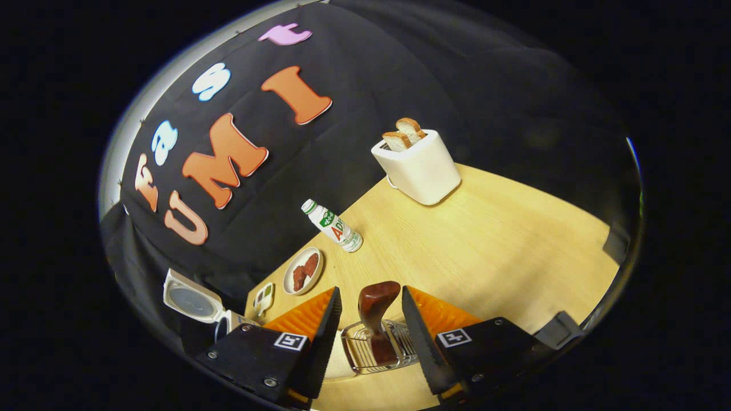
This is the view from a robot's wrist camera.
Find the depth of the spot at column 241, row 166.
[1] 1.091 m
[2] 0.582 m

[2] 0.582 m

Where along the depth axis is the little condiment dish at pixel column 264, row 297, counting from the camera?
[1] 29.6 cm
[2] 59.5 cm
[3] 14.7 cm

[2] 59.5 cm

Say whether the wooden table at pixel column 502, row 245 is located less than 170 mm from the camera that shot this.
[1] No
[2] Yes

[1] No

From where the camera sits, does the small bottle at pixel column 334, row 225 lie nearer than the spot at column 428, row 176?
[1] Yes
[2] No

[2] No

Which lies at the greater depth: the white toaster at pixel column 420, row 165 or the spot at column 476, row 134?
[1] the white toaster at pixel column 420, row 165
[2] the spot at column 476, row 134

[2] the spot at column 476, row 134

